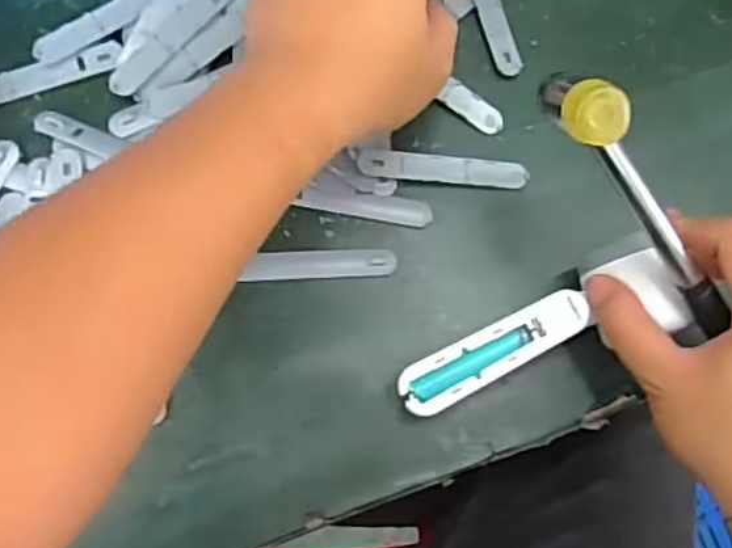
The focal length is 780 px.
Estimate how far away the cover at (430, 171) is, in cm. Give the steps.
Opposite edges: (355, 161), (528, 177)
Actual span ~ 9.7 cm
Span in pixels = sqrt((528 - 355)**2 + (177 - 161)**2) = 174 px
Distance from the camera = focal length * actual span / span in pixels = 780 * 9.7 / 174 = 43.5 cm
